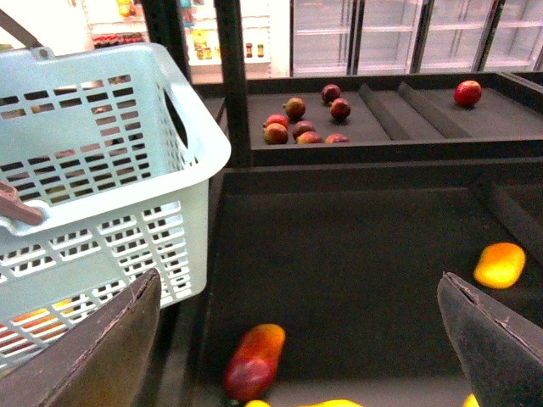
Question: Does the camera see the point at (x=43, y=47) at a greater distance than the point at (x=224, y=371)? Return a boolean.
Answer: False

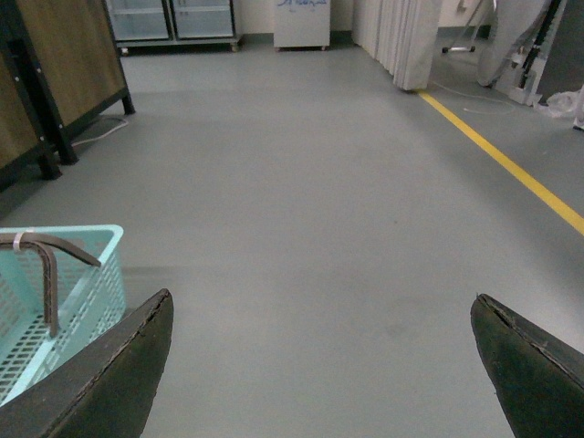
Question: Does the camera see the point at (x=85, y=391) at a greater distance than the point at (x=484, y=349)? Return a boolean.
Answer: False

